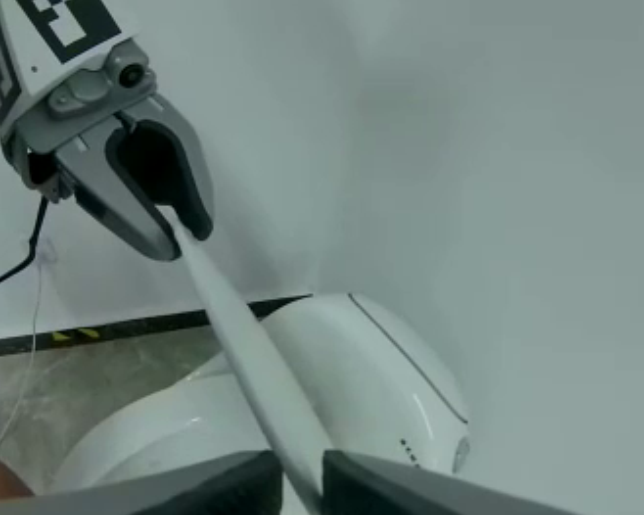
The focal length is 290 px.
Along the viewing direction, how far away is the point at (96, 69)? Give it in millimetres. Roughly is fine. Answer in a sentence.
Answer:
The distance between the camera and the point at (96, 69) comes out to 149 millimetres.
how far away is the point at (488, 461) from the camera in this shot
Give it in millimetres. Roughly is fine. Answer in a sentence.
Answer:
The estimated depth of the point at (488, 461) from the camera is 504 millimetres.
depth from camera for the point at (357, 234)
Give it in millimetres. Roughly is fine. Answer in a sentence.
Answer:
The estimated depth of the point at (357, 234) from the camera is 946 millimetres.
